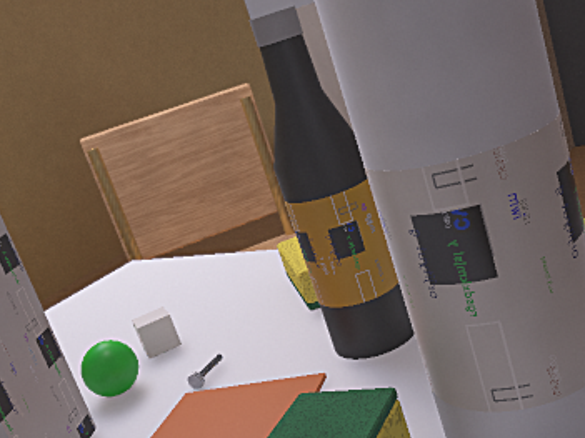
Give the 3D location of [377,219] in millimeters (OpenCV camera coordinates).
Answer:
(56, 0, 501)

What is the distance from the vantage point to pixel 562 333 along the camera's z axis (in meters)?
0.32

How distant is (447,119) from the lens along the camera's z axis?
0.29 metres

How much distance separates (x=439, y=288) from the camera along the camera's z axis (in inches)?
12.71

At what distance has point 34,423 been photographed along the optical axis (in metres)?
0.48

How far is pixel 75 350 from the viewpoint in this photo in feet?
2.38

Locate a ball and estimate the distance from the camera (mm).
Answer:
(109, 368), 568 mm

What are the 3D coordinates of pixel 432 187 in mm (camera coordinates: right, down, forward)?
(56, -13, 306)

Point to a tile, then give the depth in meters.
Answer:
[210,437], 0.471 meters

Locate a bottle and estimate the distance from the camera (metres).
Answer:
(330,200), 0.483 metres

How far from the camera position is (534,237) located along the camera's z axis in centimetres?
30.7

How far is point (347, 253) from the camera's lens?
49.2 centimetres

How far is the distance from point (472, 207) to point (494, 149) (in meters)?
0.03

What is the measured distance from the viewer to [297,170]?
1.582ft
